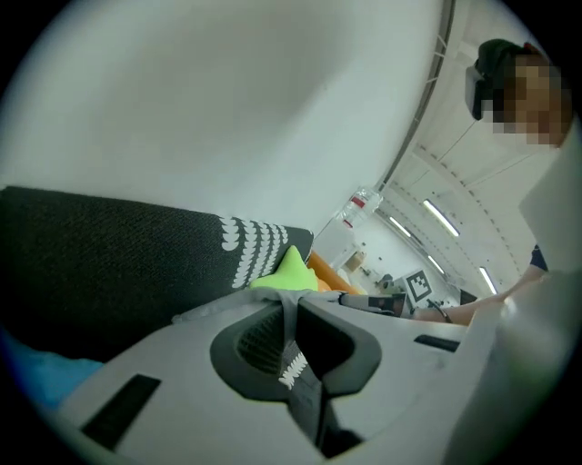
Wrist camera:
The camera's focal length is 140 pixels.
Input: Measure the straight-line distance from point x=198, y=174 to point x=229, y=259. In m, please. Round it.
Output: 0.19
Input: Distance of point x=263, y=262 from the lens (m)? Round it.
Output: 0.43
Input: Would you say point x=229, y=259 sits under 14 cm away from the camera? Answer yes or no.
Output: No
